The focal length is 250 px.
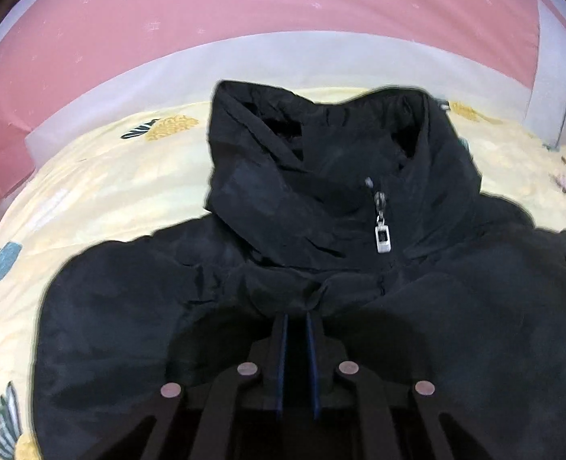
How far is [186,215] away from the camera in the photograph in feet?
0.814

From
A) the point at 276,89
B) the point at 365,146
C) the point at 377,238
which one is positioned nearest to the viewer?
the point at 377,238

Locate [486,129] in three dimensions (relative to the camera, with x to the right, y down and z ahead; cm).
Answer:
(52.9, -28.6, 45.6)

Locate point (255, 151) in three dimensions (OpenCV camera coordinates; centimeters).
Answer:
(-2.5, -7.2, 21.9)

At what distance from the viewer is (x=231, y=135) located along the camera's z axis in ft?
0.789

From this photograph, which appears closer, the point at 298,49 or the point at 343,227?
the point at 343,227

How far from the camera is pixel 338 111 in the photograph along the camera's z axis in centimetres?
30.0

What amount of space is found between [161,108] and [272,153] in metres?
0.485

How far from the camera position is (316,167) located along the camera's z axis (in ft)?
0.671

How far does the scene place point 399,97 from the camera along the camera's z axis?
248 mm

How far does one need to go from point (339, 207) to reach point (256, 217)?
0.059m

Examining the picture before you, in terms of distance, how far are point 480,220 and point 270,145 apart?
19.6 centimetres

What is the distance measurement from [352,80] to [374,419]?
2.112 ft

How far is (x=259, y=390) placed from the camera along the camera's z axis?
6.4 cm

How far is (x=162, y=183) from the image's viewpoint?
11.90 inches

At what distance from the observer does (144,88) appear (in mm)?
475

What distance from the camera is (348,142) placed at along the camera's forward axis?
0.228 metres

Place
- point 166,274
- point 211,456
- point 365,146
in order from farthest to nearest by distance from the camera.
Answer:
1. point 365,146
2. point 166,274
3. point 211,456

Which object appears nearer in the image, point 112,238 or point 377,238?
point 377,238

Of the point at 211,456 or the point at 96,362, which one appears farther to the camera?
the point at 96,362

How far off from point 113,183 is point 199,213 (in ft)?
0.654

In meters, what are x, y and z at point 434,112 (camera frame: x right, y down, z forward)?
(0.159, -0.132, 0.210)

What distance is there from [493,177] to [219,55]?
1.972ft
